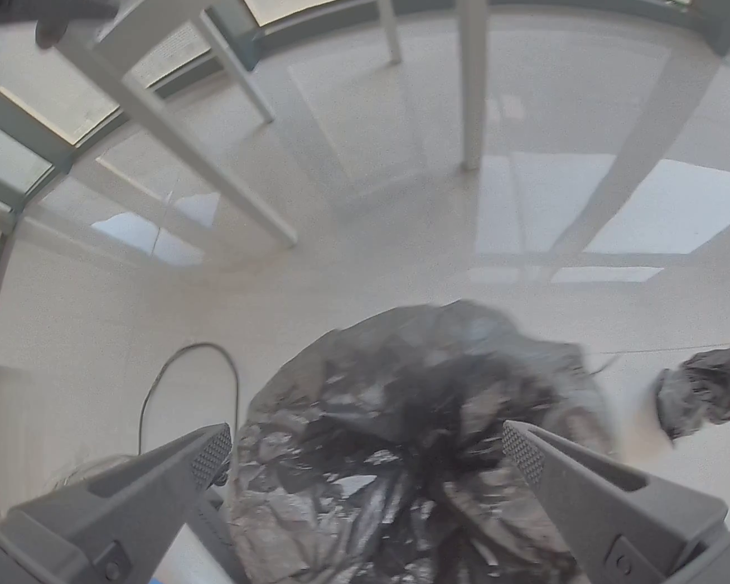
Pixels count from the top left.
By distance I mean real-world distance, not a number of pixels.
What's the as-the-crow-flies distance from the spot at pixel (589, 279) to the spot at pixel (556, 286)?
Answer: 52 mm
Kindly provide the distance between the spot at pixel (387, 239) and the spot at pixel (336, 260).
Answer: 87 mm
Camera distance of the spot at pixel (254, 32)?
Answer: 695 mm
